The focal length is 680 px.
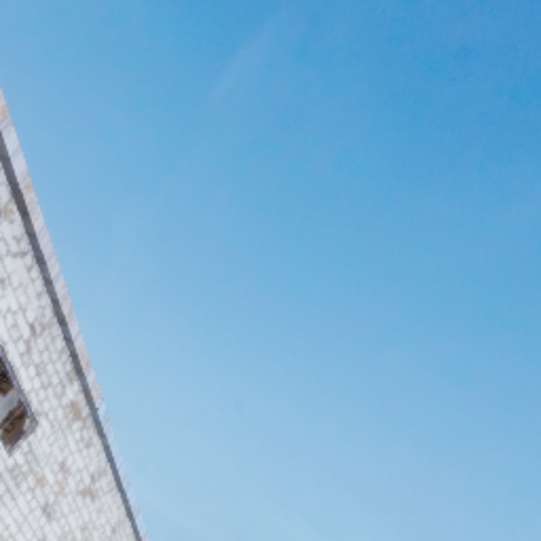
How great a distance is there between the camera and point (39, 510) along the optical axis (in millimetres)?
16031

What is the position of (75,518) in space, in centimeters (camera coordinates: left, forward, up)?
(559, 1778, -708)

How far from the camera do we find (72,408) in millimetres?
16227

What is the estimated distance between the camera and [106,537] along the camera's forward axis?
19868 mm

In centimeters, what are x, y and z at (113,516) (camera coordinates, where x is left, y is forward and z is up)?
(501, 1987, -778)

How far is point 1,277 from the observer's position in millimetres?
12715

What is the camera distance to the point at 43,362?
1463 centimetres

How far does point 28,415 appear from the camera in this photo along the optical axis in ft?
48.5

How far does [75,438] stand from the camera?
16.7 metres

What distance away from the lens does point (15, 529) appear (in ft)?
50.3

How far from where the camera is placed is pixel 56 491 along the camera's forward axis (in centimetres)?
1652
